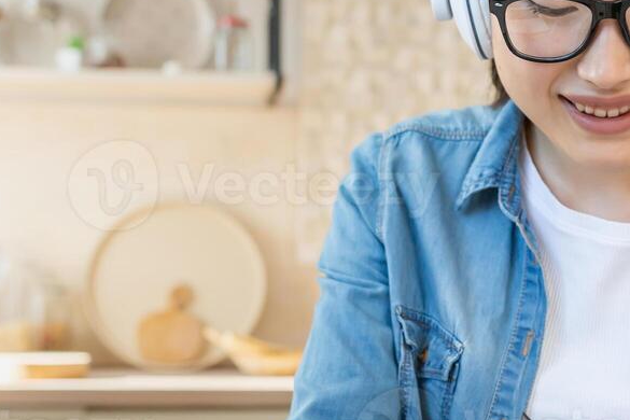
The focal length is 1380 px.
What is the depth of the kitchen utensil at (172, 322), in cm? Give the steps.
Edges: (179, 284), (179, 370)
Actual span: about 19.3 cm
Apparent span = 370 - 284 = 86 px
Distance from the camera = focal length * actual span / apparent span = 1380 * 19.3 / 86 = 309.7 cm
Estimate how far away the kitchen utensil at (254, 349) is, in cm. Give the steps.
Edges: (206, 337), (300, 364)
Actual span: about 20.8 cm
Apparent span = sqrt((300 - 206)^2 + (364 - 337)^2) = 98 px
Distance from the camera = focal length * actual span / apparent span = 1380 * 20.8 / 98 = 292.9 cm
